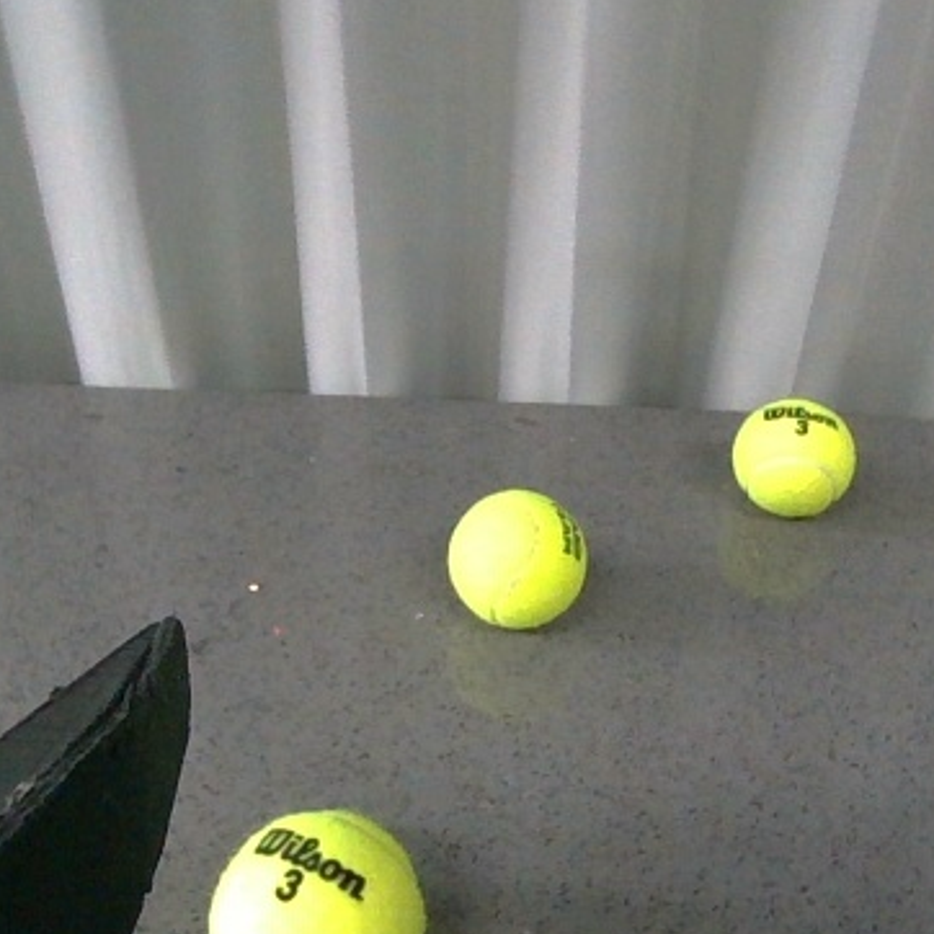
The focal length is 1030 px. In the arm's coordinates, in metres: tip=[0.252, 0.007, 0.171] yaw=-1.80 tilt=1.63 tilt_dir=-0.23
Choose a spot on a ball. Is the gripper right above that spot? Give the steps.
Ball: at (316, 909)
Where the gripper would land: below the image
Gap right in the image ≈ -0.059 m
Gap up in the image ≈ 0.131 m
Image right, in the arm's axes = (cos(yaw), sin(yaw)) = (cos(-1.80), sin(-1.80)) = (-0.227, -0.974)
Image up, in the arm's axes = (-sin(yaw), cos(yaw)) = (0.974, -0.227)
Move = gap right × image right + gap up × image up = -0.059 × (-0.227, -0.974) + 0.131 × (0.974, -0.227) = (0.141, 0.028) m
Goal = tip + move = (0.252, 0.007) + (0.141, 0.028) = (0.393, 0.035) m
Length of the move = √(0.141² + 0.028²) = 0.144 m
Lined up (within 0.02 m)? 0.144 ≥ 0.02, so no
